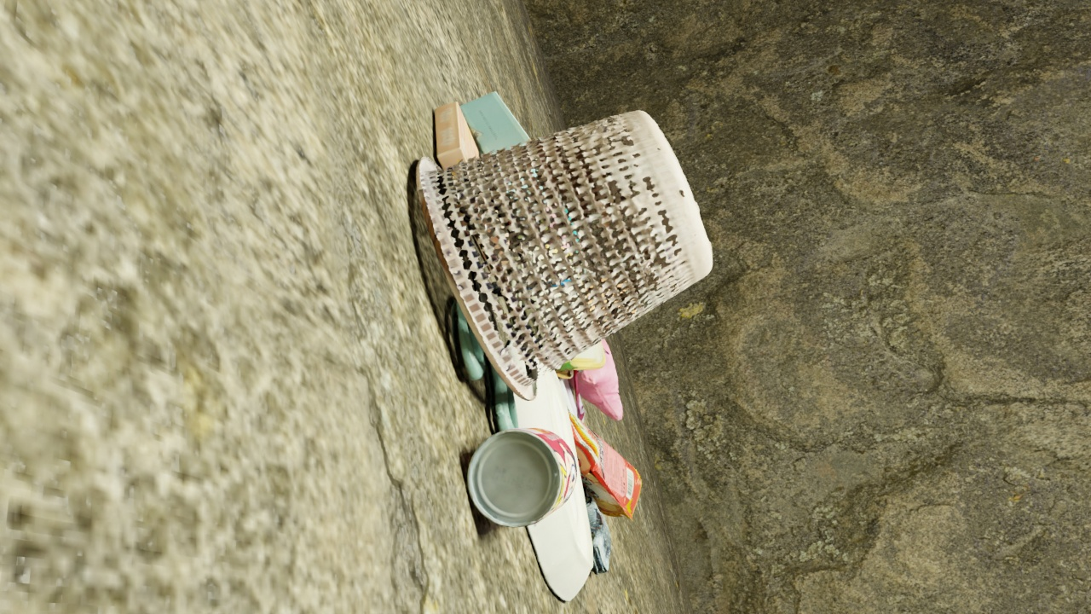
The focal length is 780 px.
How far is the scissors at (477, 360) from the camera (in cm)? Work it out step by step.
Edges: (449, 302), (517, 425)
Actual size parallel to the image plane ~ 12.1 cm
Size in pixels = sqrt((517 - 449)**2 + (425 - 302)**2) = 141 px
Depth = focal length * actual size / size in pixels = 780 * 12.1 / 141 = 66.9 cm
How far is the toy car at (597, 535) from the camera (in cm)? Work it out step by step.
Edges: (590, 496), (598, 573)
Actual size parallel to the image plane ~ 9.2 cm
Size in pixels = sqrt((598 - 590)**2 + (573 - 496)**2) = 77 px
Depth = focal length * actual size / size in pixels = 780 * 9.2 / 77 = 93.2 cm
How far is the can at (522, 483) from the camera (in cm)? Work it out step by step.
Edges: (466, 478), (576, 477)
Actual size parallel to the image plane ~ 8.0 cm
Size in pixels = sqrt((576 - 466)**2 + (478 - 477)**2) = 110 px
Depth = focal length * actual size / size in pixels = 780 * 8.0 / 110 = 56.7 cm
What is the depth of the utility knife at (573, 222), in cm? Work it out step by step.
Edges: (571, 199), (580, 274)
Actual size parallel to the image plane ~ 10.5 cm
Size in pixels = sqrt((580 - 571)**2 + (274 - 199)**2) = 76 px
Depth = focal length * actual size / size in pixels = 780 * 10.5 / 76 = 107.8 cm
